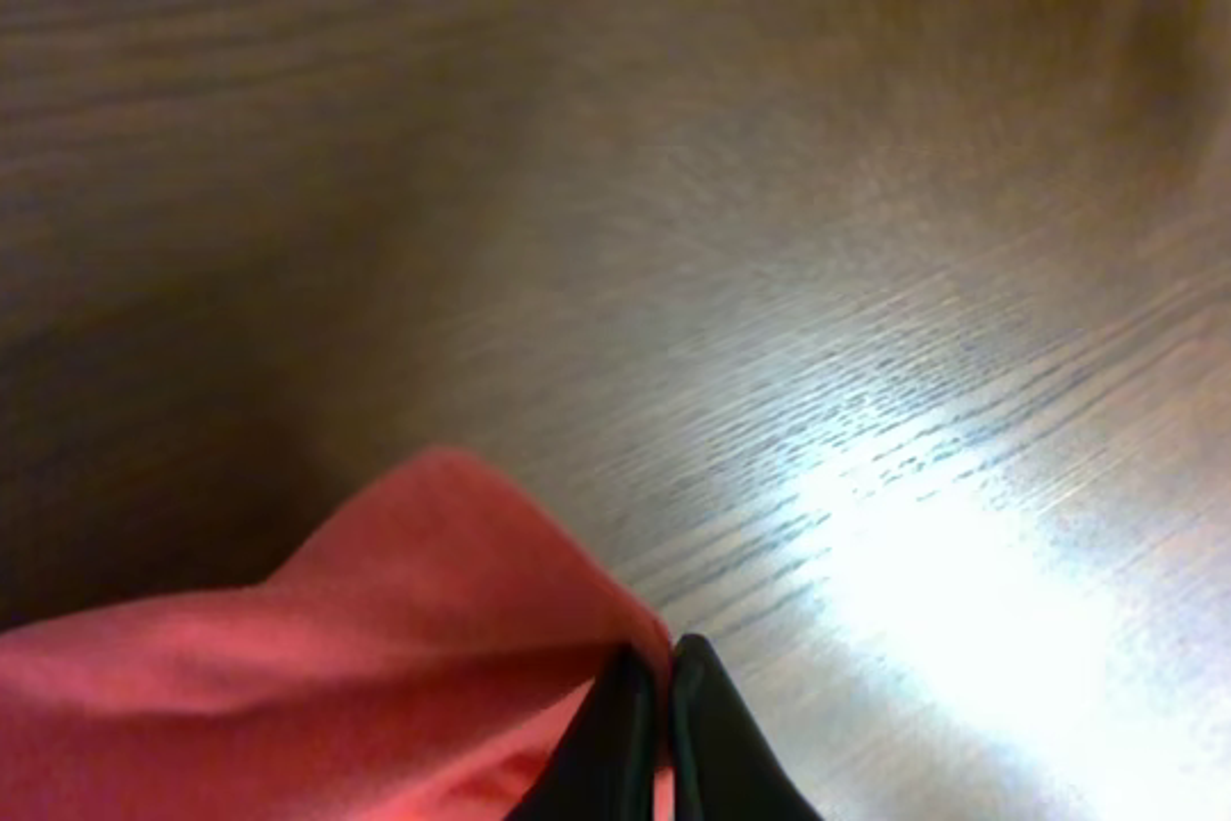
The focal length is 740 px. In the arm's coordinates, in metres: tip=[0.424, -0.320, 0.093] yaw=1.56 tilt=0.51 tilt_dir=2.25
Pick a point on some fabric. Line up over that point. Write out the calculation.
Fabric: pixel (352, 692)
Going straight down, the gripper lands at: (525, 510)
Gap right in the image ~ -0.039 m
Gap up in the image ~ -0.030 m
Image right, in the arm's axes = (cos(yaw), sin(yaw)) = (cos(1.56), sin(1.56)) = (0.011, 1.000)
Image up, in the arm's axes = (-sin(yaw), cos(yaw)) = (-1.000, 0.011)
Move = gap right * image right + gap up * image up = -0.039 * (0.011, 1.000) + (-0.030) * (-1.000, 0.011) = (0.030, -0.039) m
Goal = tip + move = (0.424, -0.320) + (0.030, -0.039) = (0.454, -0.359) m
Distance to move = sqrt(0.030**2 + (-0.039)**2) = 0.049 m
Lined up before moving (within 0.02 m)? 0.049 >= 0.02, so no
